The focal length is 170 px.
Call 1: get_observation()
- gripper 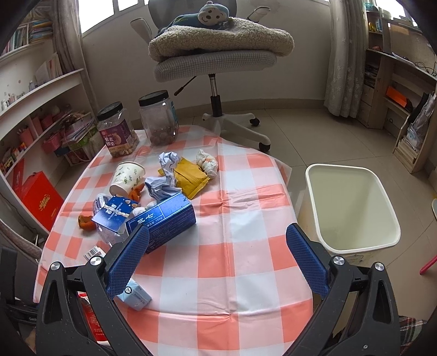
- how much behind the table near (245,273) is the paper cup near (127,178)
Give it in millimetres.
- about 126 mm
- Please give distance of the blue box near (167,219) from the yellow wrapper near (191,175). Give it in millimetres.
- about 138 mm
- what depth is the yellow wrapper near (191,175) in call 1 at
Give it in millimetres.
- about 353 mm
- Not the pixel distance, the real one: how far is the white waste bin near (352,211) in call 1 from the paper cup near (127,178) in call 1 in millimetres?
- about 613 mm
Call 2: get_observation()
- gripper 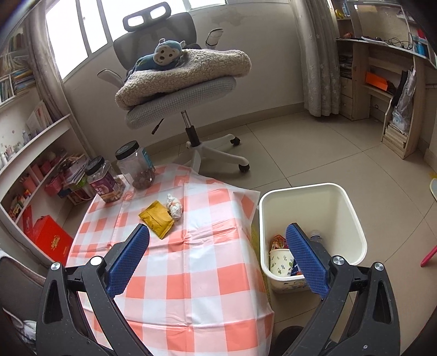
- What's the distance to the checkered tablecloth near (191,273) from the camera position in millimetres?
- about 296 mm
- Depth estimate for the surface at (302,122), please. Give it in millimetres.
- about 1186 mm
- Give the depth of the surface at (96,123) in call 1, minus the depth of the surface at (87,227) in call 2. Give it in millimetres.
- 620 mm
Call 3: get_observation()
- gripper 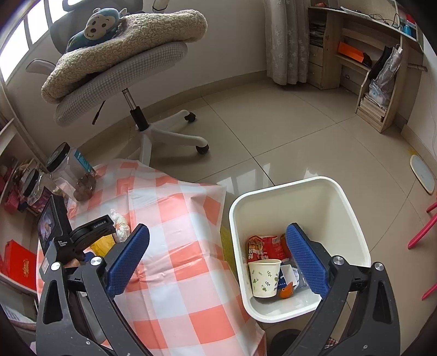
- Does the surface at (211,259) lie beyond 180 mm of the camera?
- yep
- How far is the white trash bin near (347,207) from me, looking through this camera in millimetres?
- about 239 mm
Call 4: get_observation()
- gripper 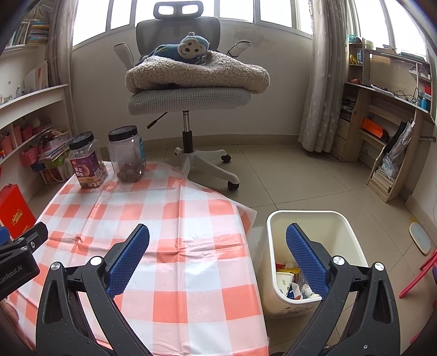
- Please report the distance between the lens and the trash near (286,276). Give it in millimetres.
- about 322 mm
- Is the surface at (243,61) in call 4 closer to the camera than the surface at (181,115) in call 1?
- yep
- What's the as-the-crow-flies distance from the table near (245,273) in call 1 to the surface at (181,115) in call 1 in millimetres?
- about 1341 mm
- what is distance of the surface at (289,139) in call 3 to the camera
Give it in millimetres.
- about 744 mm
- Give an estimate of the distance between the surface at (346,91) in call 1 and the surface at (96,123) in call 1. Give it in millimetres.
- about 2064 mm
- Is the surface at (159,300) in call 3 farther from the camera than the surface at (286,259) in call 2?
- nope
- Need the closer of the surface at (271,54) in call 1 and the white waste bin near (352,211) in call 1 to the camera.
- the white waste bin near (352,211) in call 1
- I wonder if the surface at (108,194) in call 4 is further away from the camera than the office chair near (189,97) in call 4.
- nope
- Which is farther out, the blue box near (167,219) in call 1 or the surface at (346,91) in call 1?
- the surface at (346,91) in call 1
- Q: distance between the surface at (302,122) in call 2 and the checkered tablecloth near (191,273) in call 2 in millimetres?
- about 1319 mm
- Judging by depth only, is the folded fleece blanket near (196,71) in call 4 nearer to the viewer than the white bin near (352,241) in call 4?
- nope
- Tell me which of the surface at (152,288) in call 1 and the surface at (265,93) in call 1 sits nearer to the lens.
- the surface at (152,288) in call 1
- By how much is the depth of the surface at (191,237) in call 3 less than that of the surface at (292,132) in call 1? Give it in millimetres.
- 706 mm
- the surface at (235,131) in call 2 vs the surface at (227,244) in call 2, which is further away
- the surface at (235,131) in call 2
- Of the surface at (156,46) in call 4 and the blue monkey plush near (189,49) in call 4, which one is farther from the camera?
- the surface at (156,46) in call 4
